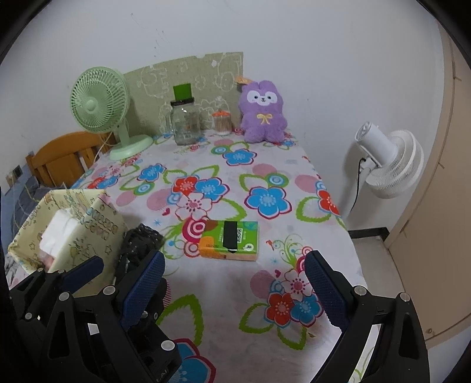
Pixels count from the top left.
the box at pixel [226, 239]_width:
7 centimetres.
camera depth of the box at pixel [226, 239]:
22 centimetres.
